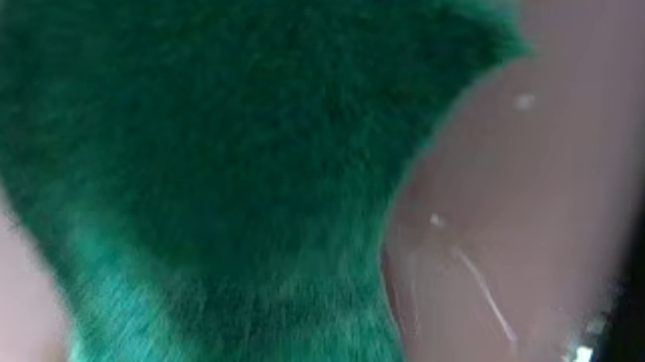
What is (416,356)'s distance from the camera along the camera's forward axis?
0.134 metres

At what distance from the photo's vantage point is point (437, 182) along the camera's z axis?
0.121 m

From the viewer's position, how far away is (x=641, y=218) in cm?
12.6

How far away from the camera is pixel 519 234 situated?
126mm

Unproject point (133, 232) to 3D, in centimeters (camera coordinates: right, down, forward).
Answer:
(-2.8, 0.8, 9.3)

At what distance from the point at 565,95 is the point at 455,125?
19 mm

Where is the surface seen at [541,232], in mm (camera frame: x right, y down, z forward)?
(40, 10, 126)

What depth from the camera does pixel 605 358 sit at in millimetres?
136

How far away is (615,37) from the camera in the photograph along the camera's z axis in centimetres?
11.3

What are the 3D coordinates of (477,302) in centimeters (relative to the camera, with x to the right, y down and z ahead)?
(2.9, 2.4, 13.0)

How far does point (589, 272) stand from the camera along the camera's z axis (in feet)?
0.425

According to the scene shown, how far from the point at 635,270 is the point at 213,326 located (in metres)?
0.081

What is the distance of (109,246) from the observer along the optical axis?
94mm

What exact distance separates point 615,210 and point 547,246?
0.044ft

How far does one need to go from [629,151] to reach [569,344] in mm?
41

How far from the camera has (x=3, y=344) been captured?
0.417ft

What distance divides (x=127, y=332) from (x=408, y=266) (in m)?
0.054

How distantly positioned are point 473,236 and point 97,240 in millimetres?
68
